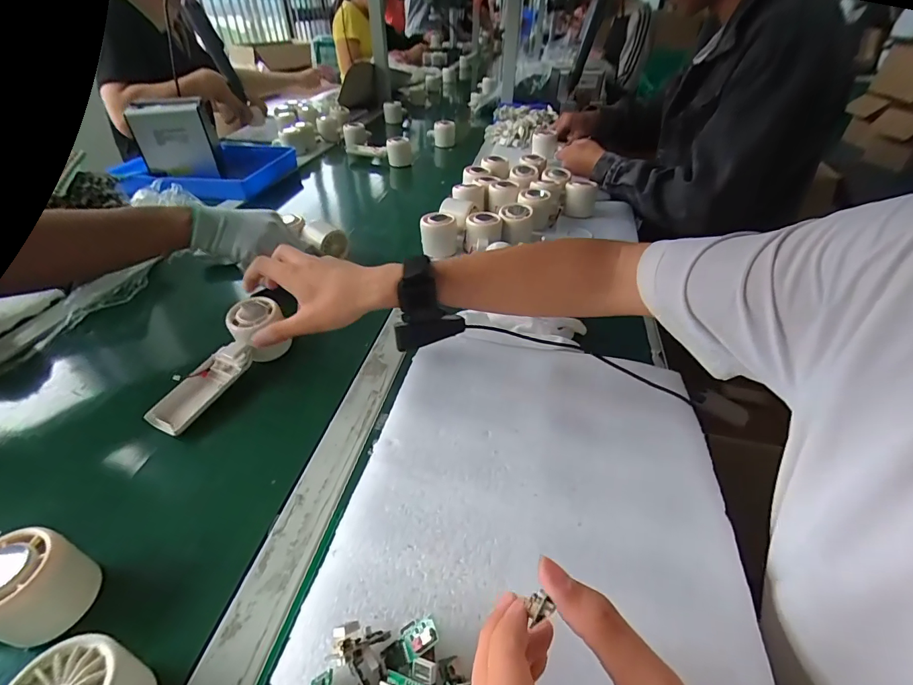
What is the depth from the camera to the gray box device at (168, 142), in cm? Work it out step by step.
Edge pixels: (132, 137), (217, 137)
Real span parallel to the image plane ≈ 17.0 cm
Span in pixels = 217 - 132 = 85 px
Focal length ≈ 420 px
Depth = focal length × real span / span in pixels = 420 × 17.0 / 85 = 84.0 cm
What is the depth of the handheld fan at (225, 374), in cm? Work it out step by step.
Edge pixels: (143, 419), (281, 311)
Real span parallel to the image plane ≈ 18.9 cm
Span in pixels = √((281 - 143)² + (419 - 311)²) = 175 px
Depth = focal length × real span / span in pixels = 420 × 18.9 / 175 = 45.4 cm
